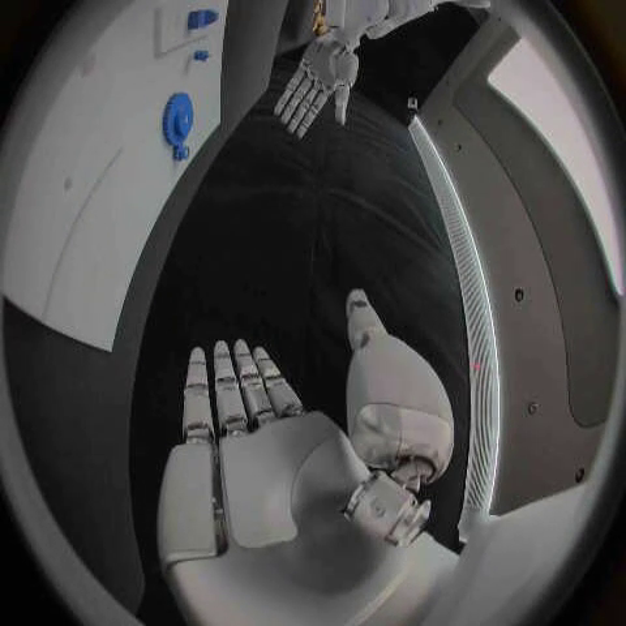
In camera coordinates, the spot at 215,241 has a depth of 627 millimeters.
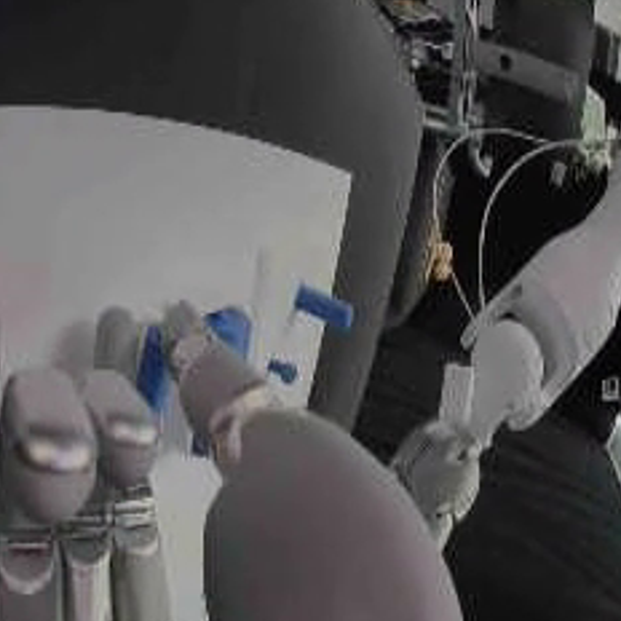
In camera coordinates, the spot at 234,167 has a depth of 183 millimeters.
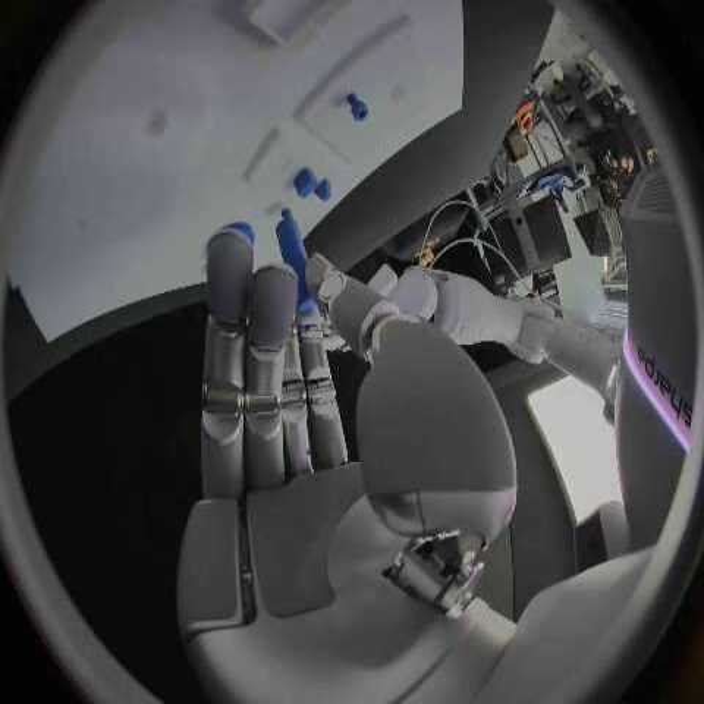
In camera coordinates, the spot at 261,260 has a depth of 305 millimeters.
